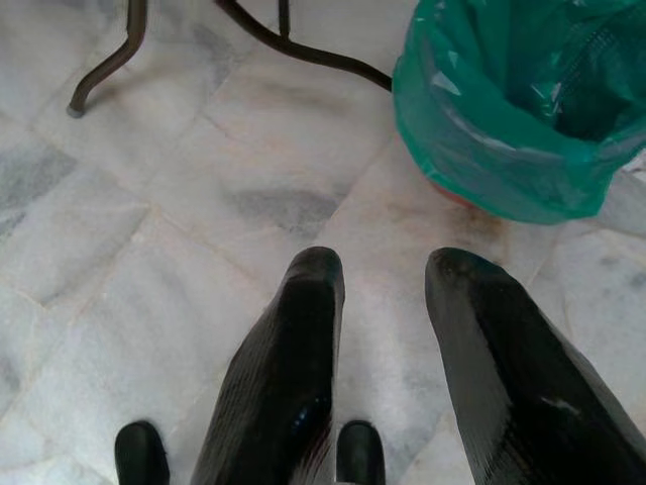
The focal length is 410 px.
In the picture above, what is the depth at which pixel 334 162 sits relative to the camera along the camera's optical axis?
0.72 meters

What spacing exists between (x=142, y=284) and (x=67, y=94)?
44.1cm

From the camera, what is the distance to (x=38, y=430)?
64.3 cm

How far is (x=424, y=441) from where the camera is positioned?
1.975ft

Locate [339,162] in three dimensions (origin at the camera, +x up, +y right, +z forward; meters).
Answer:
(0.134, 0.024, 0.715)

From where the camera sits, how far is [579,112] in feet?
1.84

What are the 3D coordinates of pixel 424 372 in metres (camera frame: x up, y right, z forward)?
(-0.206, 0.151, 0.624)

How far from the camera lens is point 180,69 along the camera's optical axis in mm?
798

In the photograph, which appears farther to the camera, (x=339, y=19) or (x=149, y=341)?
(x=339, y=19)

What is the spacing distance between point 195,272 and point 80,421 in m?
0.29

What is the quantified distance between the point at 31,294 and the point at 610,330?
95.9 cm

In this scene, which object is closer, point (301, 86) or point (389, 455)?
point (389, 455)

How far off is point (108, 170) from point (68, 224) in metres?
0.12

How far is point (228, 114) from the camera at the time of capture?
75.7 centimetres

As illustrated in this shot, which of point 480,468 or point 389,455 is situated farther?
point 389,455

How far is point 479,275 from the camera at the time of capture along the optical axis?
7.6 cm

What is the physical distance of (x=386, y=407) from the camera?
616 millimetres
